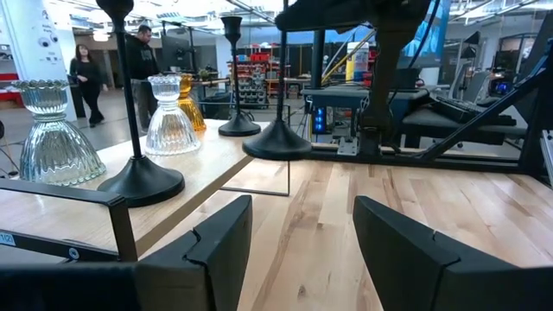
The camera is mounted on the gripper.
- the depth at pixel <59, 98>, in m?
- 0.257 m
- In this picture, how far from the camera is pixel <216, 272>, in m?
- 0.065 m
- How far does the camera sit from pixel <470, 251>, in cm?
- 6.4 cm
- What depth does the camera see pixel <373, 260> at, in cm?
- 8.9 cm
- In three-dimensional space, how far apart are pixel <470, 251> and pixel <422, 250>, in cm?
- 1.1 cm
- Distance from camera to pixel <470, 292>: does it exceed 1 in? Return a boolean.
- True
